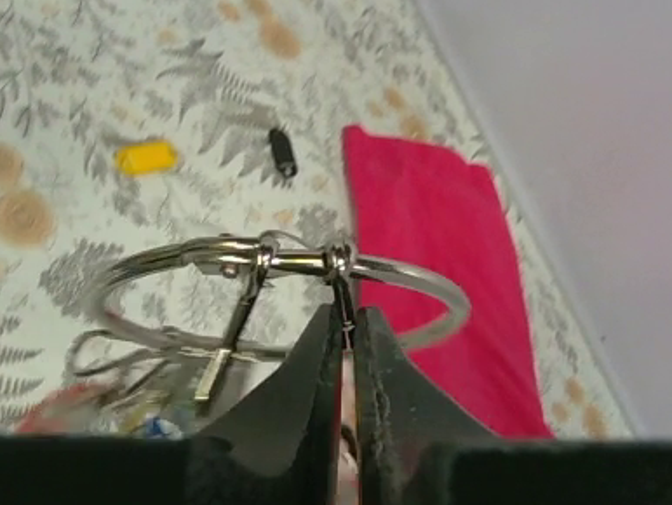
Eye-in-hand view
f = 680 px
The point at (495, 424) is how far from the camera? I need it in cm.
59.8 centimetres

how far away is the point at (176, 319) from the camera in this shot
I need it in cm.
48.0 centimetres

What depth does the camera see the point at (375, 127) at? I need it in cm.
68.5 centimetres

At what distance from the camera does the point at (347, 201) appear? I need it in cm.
62.1 centimetres

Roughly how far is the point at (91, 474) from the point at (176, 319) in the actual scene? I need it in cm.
45.9 centimetres

